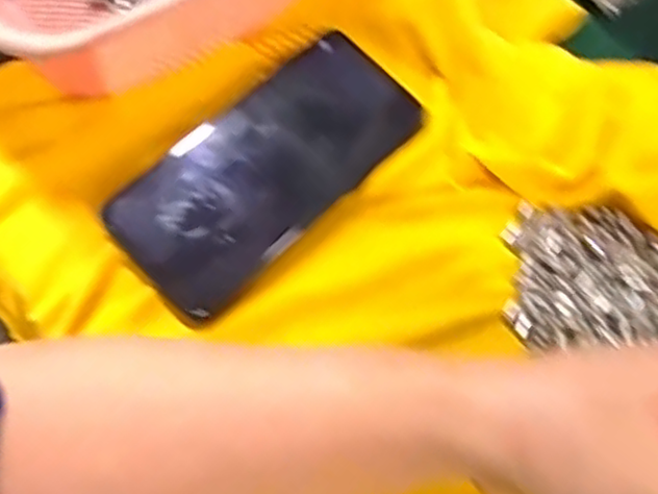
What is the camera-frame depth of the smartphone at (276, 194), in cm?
35.3
